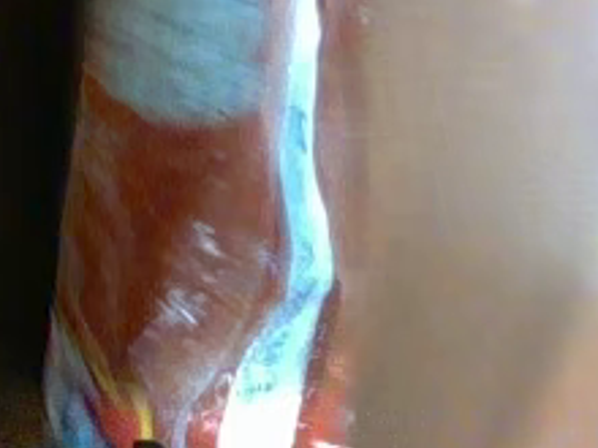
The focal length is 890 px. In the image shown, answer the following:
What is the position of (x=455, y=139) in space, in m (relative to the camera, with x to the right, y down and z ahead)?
(0.029, -0.016, 0.183)

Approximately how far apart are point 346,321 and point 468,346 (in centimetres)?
6.7

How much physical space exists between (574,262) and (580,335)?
4.4 cm

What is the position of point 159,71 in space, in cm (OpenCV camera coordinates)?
(-1.4, -1.5, 8.7)

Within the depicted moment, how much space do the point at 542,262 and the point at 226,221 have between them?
0.175 meters

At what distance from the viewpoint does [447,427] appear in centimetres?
23.9

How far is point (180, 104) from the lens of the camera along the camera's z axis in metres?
0.088

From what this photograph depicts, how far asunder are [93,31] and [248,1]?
0.052 ft

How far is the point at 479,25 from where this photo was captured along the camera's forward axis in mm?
175

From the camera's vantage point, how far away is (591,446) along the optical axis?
0.388 meters

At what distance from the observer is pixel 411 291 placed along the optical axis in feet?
0.627

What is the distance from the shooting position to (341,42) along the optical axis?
137mm

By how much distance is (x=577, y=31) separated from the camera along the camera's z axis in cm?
21.7

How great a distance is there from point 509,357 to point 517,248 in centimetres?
3.9

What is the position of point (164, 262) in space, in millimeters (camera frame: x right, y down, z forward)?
(-14, 4, 91)

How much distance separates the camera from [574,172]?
0.250 meters

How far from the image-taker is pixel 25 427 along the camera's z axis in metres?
0.107
